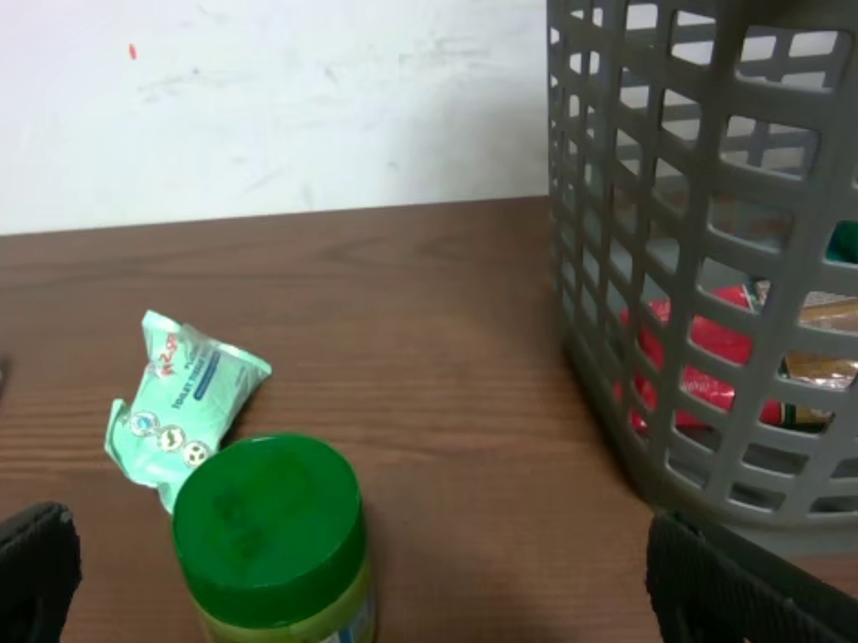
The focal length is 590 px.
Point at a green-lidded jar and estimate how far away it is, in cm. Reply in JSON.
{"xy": [268, 512], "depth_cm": 20.3}
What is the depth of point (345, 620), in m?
0.20
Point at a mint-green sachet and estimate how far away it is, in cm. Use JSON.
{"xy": [203, 376], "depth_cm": 33.7}
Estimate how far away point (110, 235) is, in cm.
61.0
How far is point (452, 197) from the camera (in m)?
0.61
